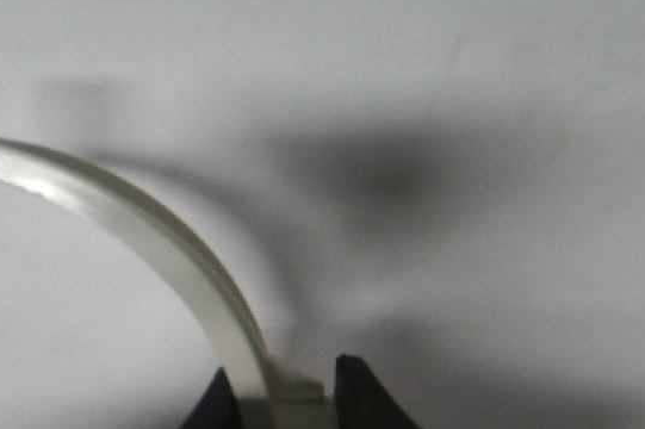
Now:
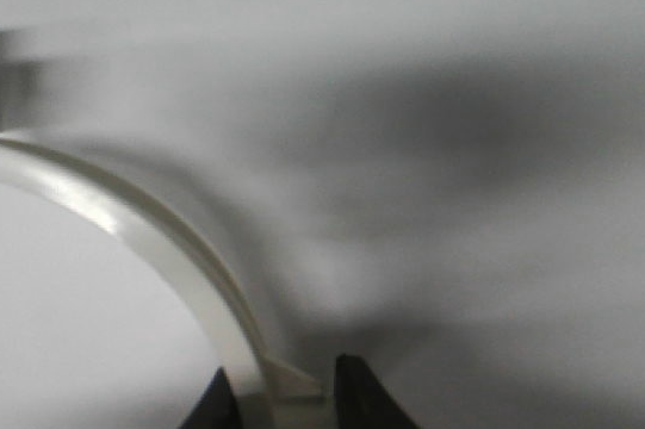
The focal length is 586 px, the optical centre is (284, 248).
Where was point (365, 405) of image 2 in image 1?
on the gripper
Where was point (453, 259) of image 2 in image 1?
[259, 304]
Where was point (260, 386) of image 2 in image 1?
moved
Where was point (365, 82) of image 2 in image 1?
[192, 156]
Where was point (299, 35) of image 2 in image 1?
[139, 114]
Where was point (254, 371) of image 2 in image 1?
moved
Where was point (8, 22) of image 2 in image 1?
out of view
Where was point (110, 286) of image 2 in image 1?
out of view
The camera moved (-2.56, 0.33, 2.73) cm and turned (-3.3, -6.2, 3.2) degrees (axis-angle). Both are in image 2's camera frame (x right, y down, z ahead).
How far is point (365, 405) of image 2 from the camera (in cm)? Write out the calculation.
Match in image 1: it moves with the camera, so can't triangulate
Depth ~ 9.3 cm
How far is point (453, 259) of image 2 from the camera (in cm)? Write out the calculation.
Match in image 1: (259, 304)
Lens distortion: small
Without the rotation = (259, 304) rotated by (3.3, 6.2, -3.2) degrees = (325, 270)
Disparity in x = 325 - 453 = -128 px
Pixels from centre = 325 - 284 = 41 px
Depth = (focal length * move right - pixels from centre * move ahead) / disparity = (586 * (-2.56) - 41 * 2.73) / (-128) = (-1500.16 - 111.93) / (-128) = -1612.09 / (-128) = 12.6 cm
